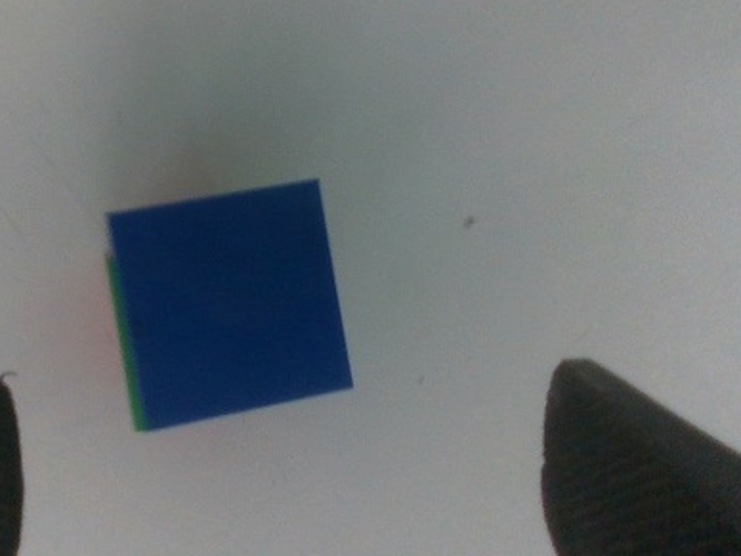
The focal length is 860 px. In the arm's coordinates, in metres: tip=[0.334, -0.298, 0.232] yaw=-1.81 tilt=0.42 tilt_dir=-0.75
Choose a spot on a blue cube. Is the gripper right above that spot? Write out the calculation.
Blue cube: at (230, 302)
Where the gripper would land: (211, 363)
Offset right in the picture: about 0.004 m
Offset up in the picture: about 0.012 m
Picture right, in the arm's axes = (cos(yaw), sin(yaw)) = (cos(-1.81), sin(-1.81)) = (-0.237, -0.972)
Picture up, in the arm's axes = (-sin(yaw), cos(yaw)) = (0.972, -0.237)
Move = offset right * picture right + offset up * picture up = 0.004 * (-0.237, -0.972) + 0.012 * (0.972, -0.237) = (0.011, -0.007) m
Target = tip + move = (0.334, -0.298) + (0.011, -0.007) = (0.345, -0.305) m
Length of the move = sqrt(0.011^2 + (-0.007)^2) = 0.013 m
Lined up (within 0.02 m)? 0.013 < 0.02, so yes
